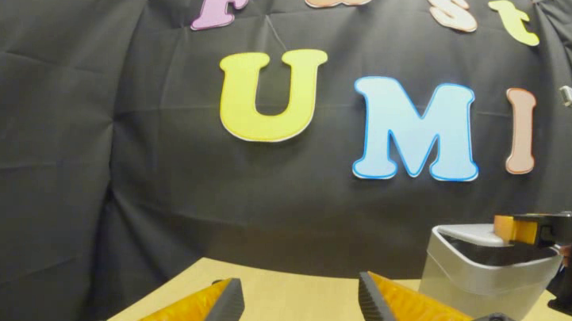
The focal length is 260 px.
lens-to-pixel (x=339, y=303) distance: 60.0 cm.
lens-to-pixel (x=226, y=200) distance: 79.0 cm.
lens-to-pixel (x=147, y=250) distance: 84.0 cm.
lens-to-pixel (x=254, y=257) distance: 78.2 cm.
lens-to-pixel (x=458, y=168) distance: 67.8 cm.
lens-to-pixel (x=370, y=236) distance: 72.6 cm.
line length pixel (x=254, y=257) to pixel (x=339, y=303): 32.7 cm.
